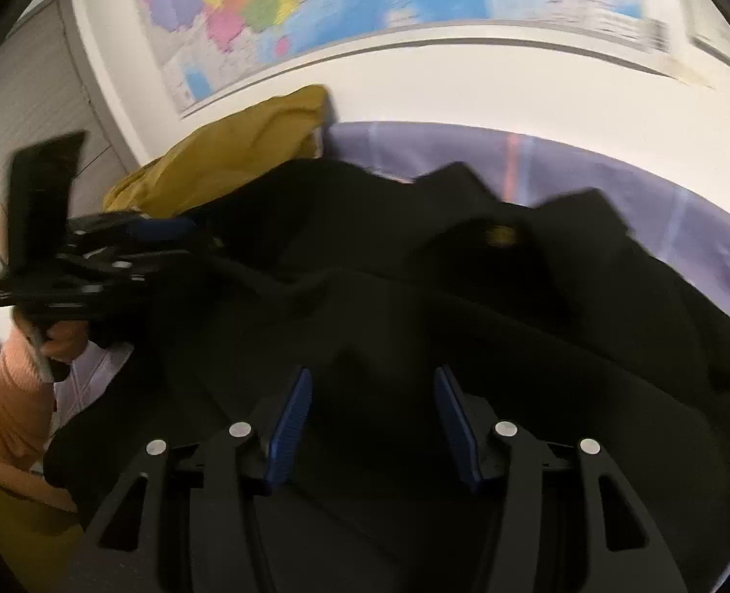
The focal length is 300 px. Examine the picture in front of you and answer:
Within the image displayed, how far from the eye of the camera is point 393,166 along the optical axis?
0.983ft

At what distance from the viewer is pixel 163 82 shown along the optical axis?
47.3cm

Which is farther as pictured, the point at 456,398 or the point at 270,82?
the point at 270,82

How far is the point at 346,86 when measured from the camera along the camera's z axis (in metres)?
0.276

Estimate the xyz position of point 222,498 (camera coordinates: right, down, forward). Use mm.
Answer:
(-32, 44, 49)

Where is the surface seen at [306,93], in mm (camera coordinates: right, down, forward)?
(-69, -239, 290)

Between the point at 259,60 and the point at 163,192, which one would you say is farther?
the point at 259,60

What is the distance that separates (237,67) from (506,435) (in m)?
0.530

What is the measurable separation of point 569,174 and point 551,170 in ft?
0.053

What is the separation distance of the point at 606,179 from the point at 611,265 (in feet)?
0.352

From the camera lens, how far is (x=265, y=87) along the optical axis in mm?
341

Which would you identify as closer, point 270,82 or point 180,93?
point 270,82

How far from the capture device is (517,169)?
219 mm

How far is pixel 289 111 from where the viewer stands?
11.01 inches

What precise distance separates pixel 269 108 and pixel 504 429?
369mm

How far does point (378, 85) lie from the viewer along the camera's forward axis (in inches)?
10.03

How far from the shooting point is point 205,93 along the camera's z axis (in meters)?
0.425

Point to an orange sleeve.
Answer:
(11,411)
